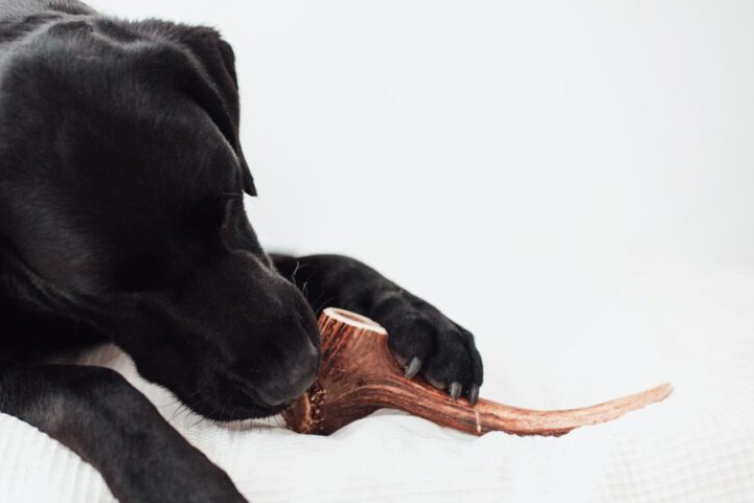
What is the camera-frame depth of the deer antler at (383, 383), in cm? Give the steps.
Edges: (316, 319), (663, 400)
Actual span across the view ≈ 20.8 cm
Span in the image = √((663 − 316)² + (400 − 319)²) = 356 px
Focal length ≈ 1050 px
Distance = focal length × actual span ÷ span in the image = 1050 × 20.8 ÷ 356 = 61.3 cm
